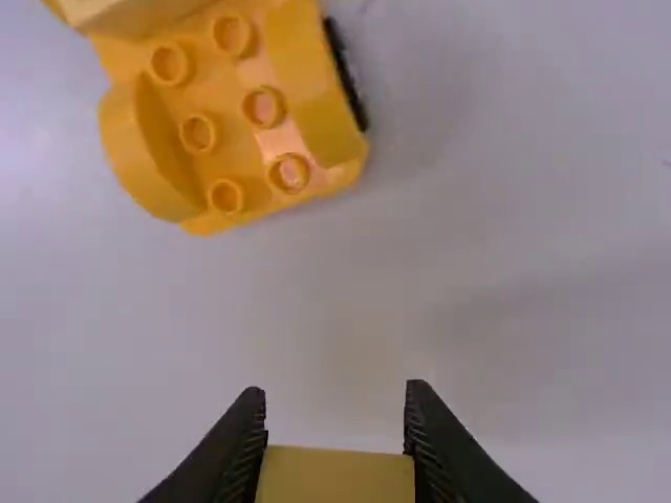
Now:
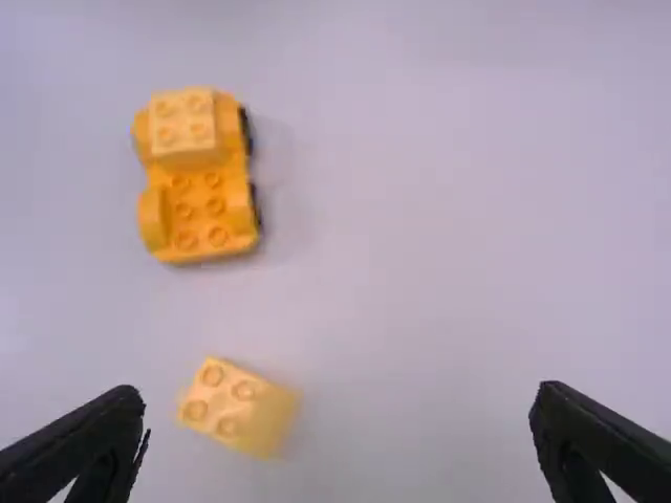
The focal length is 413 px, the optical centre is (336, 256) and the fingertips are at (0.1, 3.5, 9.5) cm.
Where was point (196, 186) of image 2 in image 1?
[206, 60]
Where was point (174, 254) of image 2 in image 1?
[217, 221]
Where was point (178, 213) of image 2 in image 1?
[197, 141]
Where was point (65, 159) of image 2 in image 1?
out of view
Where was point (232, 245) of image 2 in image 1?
[320, 183]
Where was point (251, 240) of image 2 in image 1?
[355, 166]
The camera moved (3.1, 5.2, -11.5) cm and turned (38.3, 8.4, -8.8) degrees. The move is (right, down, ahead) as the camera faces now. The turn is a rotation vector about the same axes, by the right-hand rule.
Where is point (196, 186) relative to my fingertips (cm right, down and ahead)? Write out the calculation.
In image 1: (206, 60)
Lens distortion: small
With the camera's turn undone = (206, 60) rotated by (-38.3, -8.4, 8.8) degrees = (159, 326)
Parallax in y = 326 - 186 = 140 px
Pixels from centre = 326 - 256 = 70 px
Depth = (focal length * move down - pixels from centre * move ahead) / parallax = (413 * 5.2 - 70 * (-11.5)) / 140 = (2147.6 - (-805)) / 140 = 2952.6 / 140 = 21.1 cm
Right of the camera = (x - centre x) * depth / focal length = (196 - 336) * 21.1 / 413 = -7.2 cm
Down from the camera = (y - centre y) * depth / focal length = (186 - 256) * 21.1 / 413 = -3.6 cm
Offset = (right, down, depth) - fingertips = (-7.2, -3.6, 21.1) - (0.1, 3.5, 9.5) = (-7.3, -7.1, 11.6) cm
Between the fingers? no
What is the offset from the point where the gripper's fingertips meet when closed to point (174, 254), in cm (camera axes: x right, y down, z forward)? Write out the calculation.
In image 1: (217, 221)
Lens distortion: small
With the camera's turn undone = (217, 221) rotated by (-38.3, -8.4, 8.8) degrees = (101, 505)
Parallax in y = 505 - 254 = 251 px
Pixels from centre = 505 - 256 = 249 px
Depth = (focal length * move down - pixels from centre * move ahead) / parallax = (413 * 5.2 - 249 * (-11.5)) / 251 = (2147.6 - (-2863.5)) / 251 = 5011.1 / 251 = 20.0 cm
Right of the camera = (x - centre x) * depth / focal length = (174 - 336) * 20.0 / 413 = -7.8 cm
Down from the camera = (y - centre y) * depth / focal length = (254 - 256) * 20.0 / 413 = -0.1 cm
Offset = (right, down, depth) - fingertips = (-7.8, -0.1, 20.0) - (0.1, 3.5, 9.5) = (-7.9, -3.6, 10.5) cm
Between the fingers? no
